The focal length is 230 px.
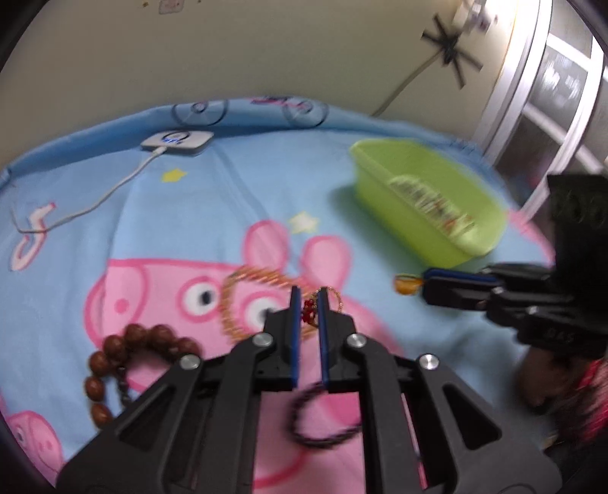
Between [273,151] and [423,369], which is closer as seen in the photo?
[423,369]

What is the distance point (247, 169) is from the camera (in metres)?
0.246

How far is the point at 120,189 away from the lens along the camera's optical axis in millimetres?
187

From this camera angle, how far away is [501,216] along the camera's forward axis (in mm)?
215

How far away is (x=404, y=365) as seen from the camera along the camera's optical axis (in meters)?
0.070

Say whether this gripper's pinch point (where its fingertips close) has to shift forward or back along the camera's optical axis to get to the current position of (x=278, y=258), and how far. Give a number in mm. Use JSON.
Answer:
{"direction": "forward", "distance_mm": 44}

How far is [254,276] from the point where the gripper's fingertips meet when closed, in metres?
0.048

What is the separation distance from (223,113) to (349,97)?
0.217m

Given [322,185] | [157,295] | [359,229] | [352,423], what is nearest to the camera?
[352,423]

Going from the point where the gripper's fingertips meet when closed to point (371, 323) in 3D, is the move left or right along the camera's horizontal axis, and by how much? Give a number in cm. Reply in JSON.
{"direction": "right", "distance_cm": 4.5}

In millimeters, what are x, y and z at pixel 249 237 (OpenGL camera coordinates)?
(-45, 2, -183)

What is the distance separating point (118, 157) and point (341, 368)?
33.8 cm

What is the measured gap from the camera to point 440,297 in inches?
4.81

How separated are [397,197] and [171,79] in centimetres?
32.6

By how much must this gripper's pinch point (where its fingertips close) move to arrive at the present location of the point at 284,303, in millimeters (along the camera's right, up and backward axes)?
(-14, -7, -21)

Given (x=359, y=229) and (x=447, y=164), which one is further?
(x=447, y=164)

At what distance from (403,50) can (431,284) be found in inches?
16.46

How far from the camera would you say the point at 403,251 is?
0.673ft

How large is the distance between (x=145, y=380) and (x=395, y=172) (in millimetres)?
341

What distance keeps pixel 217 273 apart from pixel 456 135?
0.653 m

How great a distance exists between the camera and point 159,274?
0.470ft

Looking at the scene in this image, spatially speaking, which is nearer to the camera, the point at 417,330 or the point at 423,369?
the point at 423,369

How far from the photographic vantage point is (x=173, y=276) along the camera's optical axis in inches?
5.71

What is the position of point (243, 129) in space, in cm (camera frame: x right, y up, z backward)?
(-9.1, 16.0, -30.2)

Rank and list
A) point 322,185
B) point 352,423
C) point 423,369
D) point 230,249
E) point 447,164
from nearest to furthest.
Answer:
point 423,369 < point 352,423 < point 230,249 < point 322,185 < point 447,164

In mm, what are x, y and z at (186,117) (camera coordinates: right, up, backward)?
(-167, 171, -260)

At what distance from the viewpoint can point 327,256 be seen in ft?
0.606
